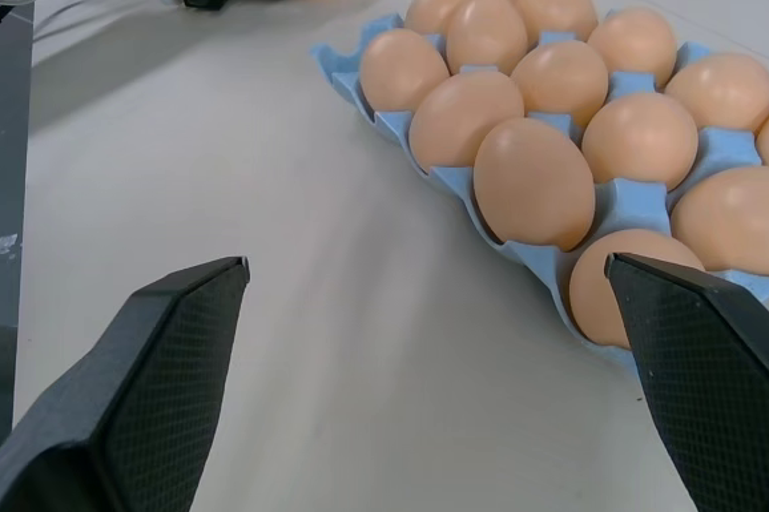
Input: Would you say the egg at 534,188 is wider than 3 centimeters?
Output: Yes.
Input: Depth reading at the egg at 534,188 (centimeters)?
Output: 17.7 centimeters, roughly.
